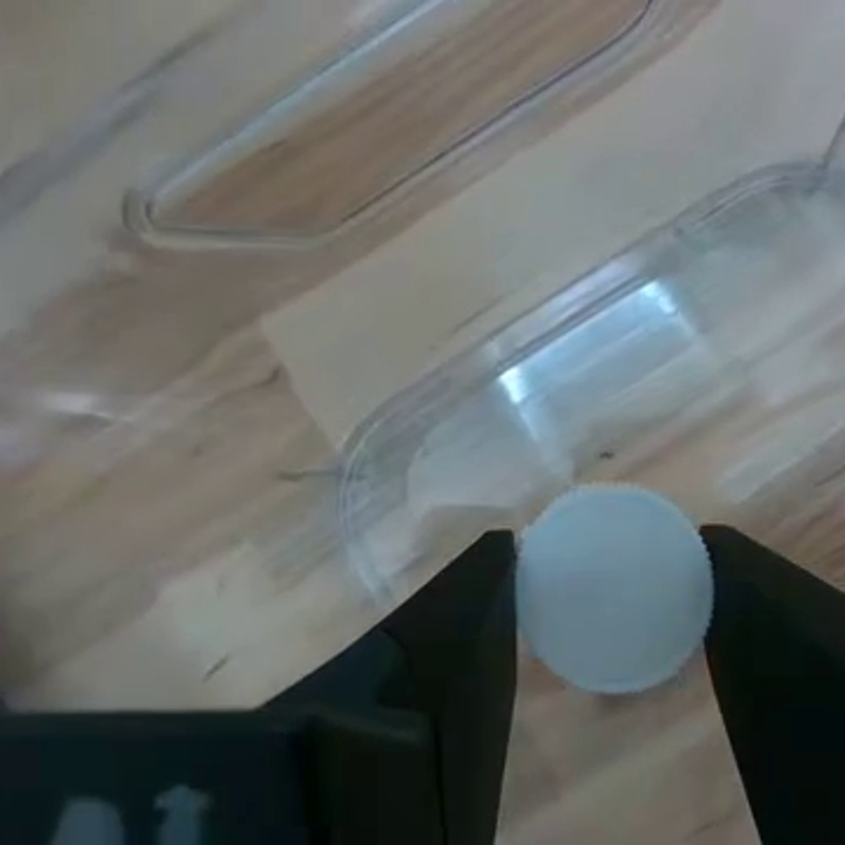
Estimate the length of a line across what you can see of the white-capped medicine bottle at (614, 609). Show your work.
True size ~ 2.5 cm
Edge pixels: (614, 484), (614, 693)
Apparent size = 693 - 484 = 209 px
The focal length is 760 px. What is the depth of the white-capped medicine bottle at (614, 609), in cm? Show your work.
Distance from the camera = focal length * true size / apparent size = 760 * 2.5 / 209 = 9.1 cm
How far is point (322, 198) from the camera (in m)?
0.180
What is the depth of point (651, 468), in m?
0.169
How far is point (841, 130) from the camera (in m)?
0.167
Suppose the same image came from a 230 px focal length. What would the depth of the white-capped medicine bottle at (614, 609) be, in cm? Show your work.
Distance from the camera = focal length * true size / apparent size = 230 * 2.5 / 209 = 2.8 cm
